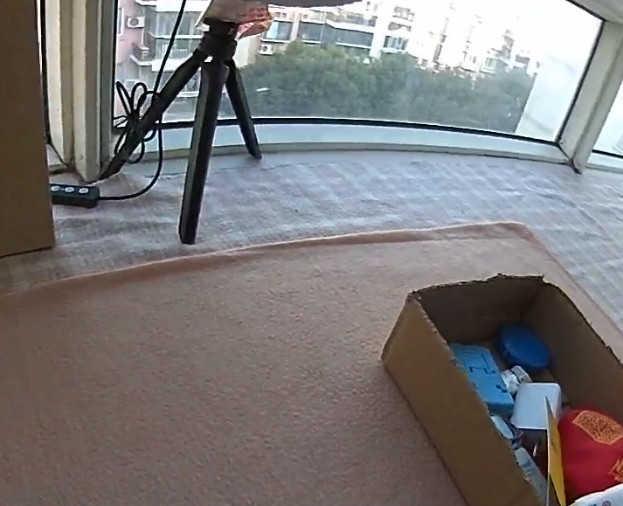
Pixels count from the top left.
<question>From the camera's point of view, how much farther is the spot at (328, 183) than the spot at (429, 472)?
[1] 0.044 metres
[2] 0.082 metres
[3] 0.153 metres
[4] 0.284 metres</question>
<answer>[4] 0.284 metres</answer>
<question>Is it the case that the spot at (161, 367) is closer to the camera than the spot at (570, 126)?
[1] No
[2] Yes</question>
<answer>[2] Yes</answer>
<question>Of the two, the spot at (33, 114) and the spot at (299, 454), which is closest to the camera?
[1] the spot at (33, 114)
[2] the spot at (299, 454)</question>
<answer>[2] the spot at (299, 454)</answer>
<question>I want to know how far the spot at (339, 360) is from the camera.
[1] 0.697 metres
[2] 0.383 metres</question>
<answer>[2] 0.383 metres</answer>
